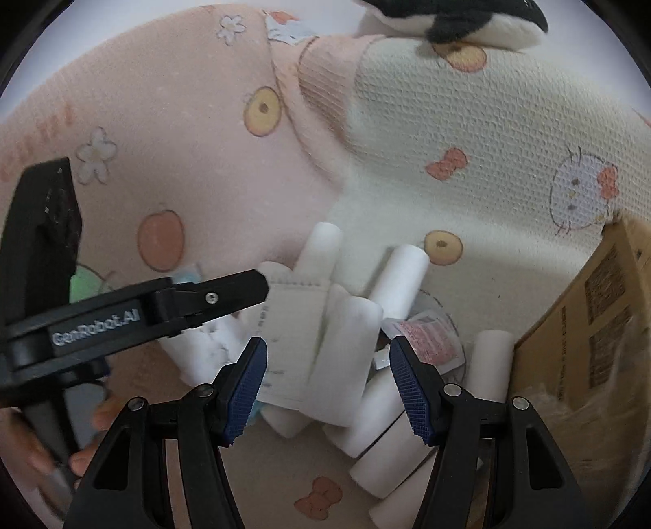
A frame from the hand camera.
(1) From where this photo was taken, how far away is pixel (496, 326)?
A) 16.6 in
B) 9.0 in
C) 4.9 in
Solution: B) 9.0 in
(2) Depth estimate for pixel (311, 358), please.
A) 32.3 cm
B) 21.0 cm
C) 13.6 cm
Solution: B) 21.0 cm
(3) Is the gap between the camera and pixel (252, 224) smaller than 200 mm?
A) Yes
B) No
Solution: B) No
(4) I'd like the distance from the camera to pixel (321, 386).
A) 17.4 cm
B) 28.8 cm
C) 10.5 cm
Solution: A) 17.4 cm
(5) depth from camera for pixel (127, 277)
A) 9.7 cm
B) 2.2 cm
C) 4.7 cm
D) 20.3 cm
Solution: D) 20.3 cm
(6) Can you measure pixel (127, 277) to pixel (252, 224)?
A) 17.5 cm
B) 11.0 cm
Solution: A) 17.5 cm
